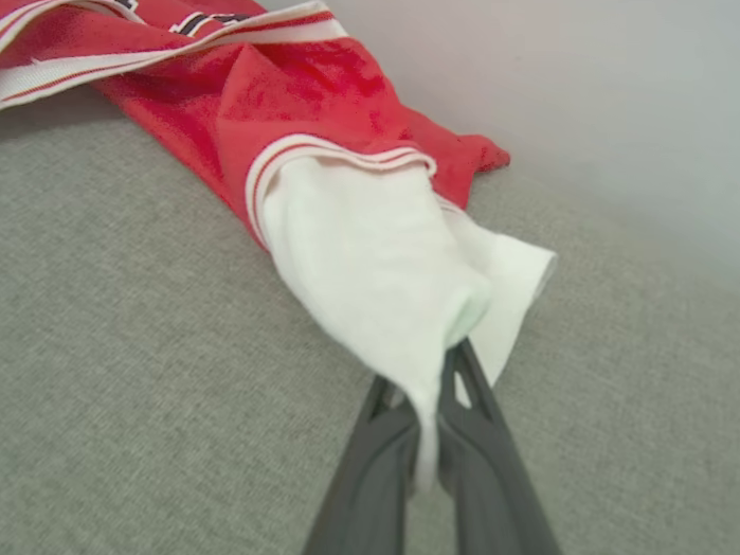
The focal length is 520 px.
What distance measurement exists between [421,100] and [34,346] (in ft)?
1.145

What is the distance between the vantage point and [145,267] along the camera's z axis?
0.640ft

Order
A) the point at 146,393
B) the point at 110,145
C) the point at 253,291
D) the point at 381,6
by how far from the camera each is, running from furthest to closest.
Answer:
the point at 381,6 → the point at 110,145 → the point at 253,291 → the point at 146,393

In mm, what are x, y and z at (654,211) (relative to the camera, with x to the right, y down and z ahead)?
(233, -55, 403)

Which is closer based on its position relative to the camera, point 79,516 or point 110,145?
point 79,516

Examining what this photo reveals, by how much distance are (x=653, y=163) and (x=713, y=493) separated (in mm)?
271

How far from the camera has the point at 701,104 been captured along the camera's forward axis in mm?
334

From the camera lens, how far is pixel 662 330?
0.758 ft

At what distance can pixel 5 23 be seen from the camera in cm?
23.5

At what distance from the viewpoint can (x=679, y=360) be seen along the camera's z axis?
0.222 m

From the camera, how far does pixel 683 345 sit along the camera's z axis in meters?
0.229

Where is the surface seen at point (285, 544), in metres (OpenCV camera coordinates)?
(-0.025, 0.079, 0.150)

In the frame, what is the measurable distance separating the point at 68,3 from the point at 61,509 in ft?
0.700

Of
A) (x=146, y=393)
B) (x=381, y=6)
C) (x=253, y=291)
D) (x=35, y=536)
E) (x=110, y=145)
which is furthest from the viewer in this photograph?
(x=381, y=6)

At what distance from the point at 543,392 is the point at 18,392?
0.180 metres

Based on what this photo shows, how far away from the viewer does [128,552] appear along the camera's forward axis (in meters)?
0.143

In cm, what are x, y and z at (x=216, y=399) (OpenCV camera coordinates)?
(-5.0, 4.0, 17.1)

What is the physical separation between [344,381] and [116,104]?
16.4cm

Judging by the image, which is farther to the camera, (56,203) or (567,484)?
(56,203)

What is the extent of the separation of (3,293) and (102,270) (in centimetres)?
3.0

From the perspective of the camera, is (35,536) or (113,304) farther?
(113,304)

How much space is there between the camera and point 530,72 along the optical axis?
378mm

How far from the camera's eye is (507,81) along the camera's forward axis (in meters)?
0.391
